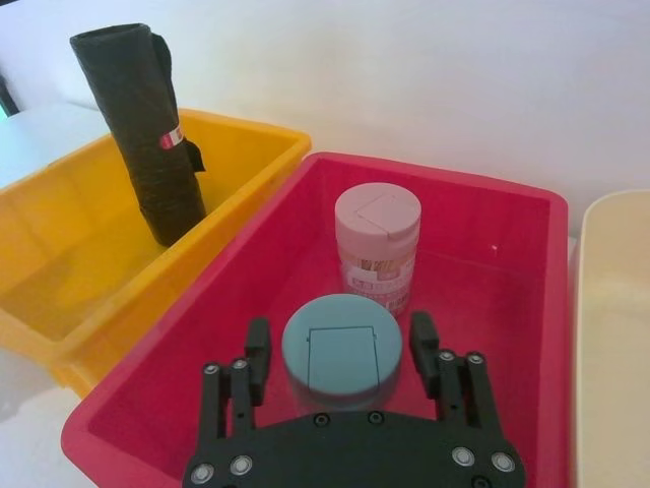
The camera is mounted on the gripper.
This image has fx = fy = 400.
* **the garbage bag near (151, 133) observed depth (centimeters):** 27
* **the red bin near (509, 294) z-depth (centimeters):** 28
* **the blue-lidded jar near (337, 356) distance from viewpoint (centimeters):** 16
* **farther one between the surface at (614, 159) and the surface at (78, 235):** surface at (78, 235)
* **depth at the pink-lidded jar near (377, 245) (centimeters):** 22
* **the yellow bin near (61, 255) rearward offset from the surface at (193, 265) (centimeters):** 9
